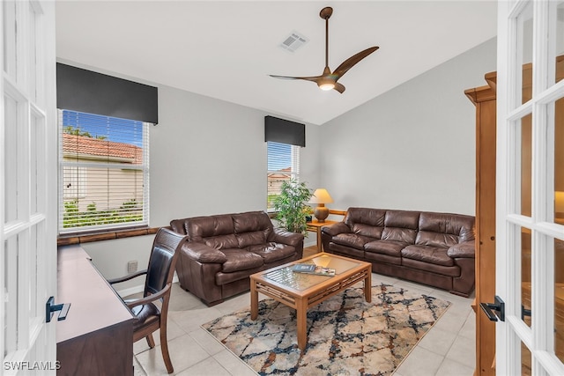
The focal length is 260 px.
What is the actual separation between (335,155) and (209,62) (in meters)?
3.22

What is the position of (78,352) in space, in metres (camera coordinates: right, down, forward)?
(-0.83, 0.67, 1.07)

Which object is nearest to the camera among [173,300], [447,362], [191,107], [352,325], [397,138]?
[447,362]

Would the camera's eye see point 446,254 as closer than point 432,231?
Yes

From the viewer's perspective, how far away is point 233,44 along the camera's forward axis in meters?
2.96

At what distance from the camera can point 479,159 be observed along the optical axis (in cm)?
145

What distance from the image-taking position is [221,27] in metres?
2.69

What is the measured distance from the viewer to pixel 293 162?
5.40m

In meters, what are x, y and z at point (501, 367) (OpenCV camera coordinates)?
(0.71, 0.58, 0.85)

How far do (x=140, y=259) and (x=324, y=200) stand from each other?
130 inches

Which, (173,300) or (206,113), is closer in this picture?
(173,300)

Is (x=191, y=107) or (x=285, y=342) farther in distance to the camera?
(x=191, y=107)

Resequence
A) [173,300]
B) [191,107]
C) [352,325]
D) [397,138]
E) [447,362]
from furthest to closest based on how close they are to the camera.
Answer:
[397,138], [191,107], [173,300], [352,325], [447,362]

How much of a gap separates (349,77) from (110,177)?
3615mm

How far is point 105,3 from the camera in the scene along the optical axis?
220 centimetres

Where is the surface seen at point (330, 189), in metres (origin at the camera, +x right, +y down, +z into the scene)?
(1.06, 0.04, 5.67)

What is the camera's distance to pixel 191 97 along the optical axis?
12.3 ft

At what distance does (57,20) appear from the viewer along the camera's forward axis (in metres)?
2.28

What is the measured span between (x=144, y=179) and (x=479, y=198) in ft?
11.4

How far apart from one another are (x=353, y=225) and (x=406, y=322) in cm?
242

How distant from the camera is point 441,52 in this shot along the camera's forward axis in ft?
12.7

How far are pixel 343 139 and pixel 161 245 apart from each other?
4296mm

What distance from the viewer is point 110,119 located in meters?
3.11
